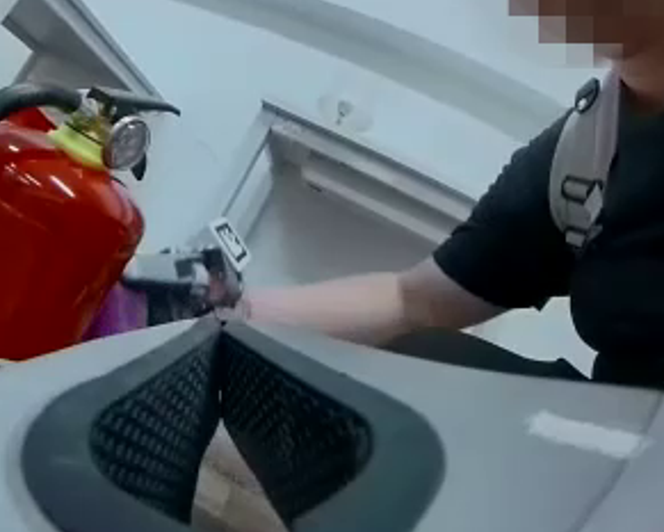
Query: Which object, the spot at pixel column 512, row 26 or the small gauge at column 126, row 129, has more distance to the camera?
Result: spot at pixel column 512, row 26
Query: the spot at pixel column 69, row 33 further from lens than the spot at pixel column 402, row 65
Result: No
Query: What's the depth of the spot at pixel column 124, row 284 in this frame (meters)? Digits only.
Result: 0.26
